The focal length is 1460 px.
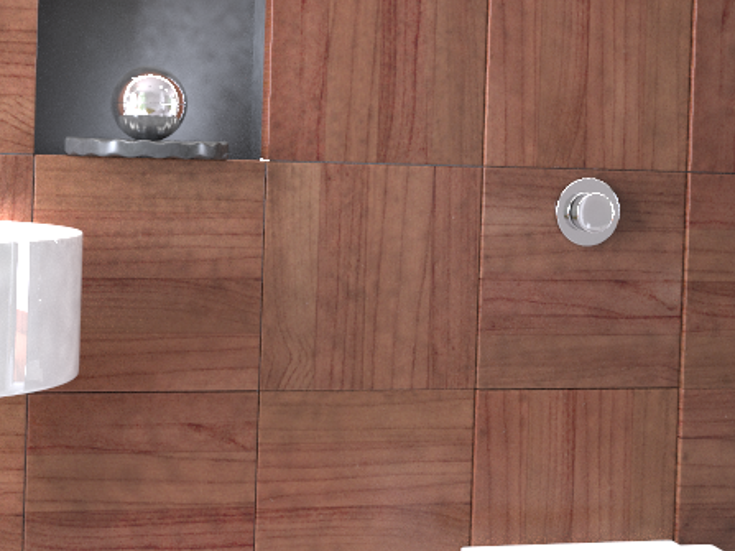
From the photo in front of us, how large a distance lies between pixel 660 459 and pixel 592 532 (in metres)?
0.15

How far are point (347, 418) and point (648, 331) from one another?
0.47m

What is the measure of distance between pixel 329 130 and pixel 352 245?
6.5 inches

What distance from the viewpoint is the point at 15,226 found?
1836mm

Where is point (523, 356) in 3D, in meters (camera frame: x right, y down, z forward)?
(0.22, 0.11, 2.13)

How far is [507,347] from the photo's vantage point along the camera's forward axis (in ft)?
6.95

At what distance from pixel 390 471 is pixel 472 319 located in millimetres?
243

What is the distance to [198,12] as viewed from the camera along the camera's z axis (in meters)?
2.06

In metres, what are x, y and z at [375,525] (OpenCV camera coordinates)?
(0.01, 0.35, 2.09)

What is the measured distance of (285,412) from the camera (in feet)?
6.69

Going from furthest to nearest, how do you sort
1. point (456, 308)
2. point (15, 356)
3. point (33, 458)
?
point (456, 308), point (33, 458), point (15, 356)

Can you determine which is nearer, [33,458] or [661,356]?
[33,458]

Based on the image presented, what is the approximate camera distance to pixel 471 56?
6.78ft

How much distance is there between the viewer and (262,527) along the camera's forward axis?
6.71ft

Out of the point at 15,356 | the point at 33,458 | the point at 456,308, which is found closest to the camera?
the point at 15,356

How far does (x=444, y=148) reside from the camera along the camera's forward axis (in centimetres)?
207

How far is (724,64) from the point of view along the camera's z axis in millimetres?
2166

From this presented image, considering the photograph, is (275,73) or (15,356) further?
(275,73)

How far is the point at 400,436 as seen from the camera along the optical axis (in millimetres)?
2091

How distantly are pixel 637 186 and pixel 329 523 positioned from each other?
0.66m

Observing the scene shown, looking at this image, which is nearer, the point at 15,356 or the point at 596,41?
the point at 15,356

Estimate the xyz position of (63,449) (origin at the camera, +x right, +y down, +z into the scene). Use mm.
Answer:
(-408, 233, 1954)

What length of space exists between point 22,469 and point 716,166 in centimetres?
108
